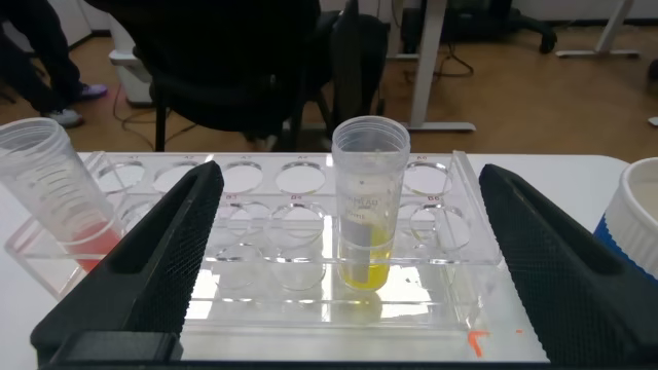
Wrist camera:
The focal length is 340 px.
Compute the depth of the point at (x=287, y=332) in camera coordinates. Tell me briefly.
Somewhere near 19.6 cm.
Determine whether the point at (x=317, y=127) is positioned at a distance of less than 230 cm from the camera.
yes
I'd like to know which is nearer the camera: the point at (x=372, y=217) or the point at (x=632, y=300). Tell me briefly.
The point at (x=632, y=300), it seems.
